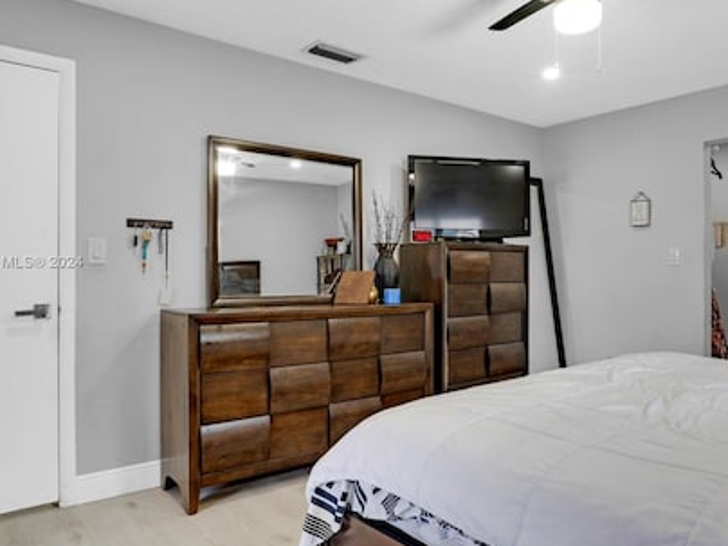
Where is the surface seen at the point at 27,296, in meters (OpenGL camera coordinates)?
(-1.51, -0.10, -2.75)

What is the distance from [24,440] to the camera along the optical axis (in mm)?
2728

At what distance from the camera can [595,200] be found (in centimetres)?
446

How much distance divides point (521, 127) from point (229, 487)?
3620 mm

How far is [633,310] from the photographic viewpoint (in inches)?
165

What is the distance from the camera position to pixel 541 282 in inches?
187

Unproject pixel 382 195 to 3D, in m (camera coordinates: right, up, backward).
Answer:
(0.15, 0.54, -3.92)

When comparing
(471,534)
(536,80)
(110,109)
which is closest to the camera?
(471,534)

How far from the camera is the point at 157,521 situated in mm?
2576

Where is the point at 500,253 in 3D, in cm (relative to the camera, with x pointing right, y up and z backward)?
(97, 14, -386)

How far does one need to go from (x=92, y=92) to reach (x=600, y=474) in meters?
2.83

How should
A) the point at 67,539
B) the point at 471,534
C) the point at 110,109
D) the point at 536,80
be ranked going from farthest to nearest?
the point at 536,80
the point at 110,109
the point at 67,539
the point at 471,534

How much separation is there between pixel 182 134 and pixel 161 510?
6.16 feet

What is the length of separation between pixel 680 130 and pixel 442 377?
2532 millimetres

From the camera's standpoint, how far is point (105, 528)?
2.52 meters

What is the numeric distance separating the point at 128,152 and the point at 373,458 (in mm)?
2179

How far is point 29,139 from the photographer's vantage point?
275 cm

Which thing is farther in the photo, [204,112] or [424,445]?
[204,112]

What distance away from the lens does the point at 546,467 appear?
1.19 meters

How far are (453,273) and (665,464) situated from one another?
8.13 feet

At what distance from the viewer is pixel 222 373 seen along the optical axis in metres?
2.69

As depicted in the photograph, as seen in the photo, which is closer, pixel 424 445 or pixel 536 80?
pixel 424 445

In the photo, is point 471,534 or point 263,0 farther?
point 263,0
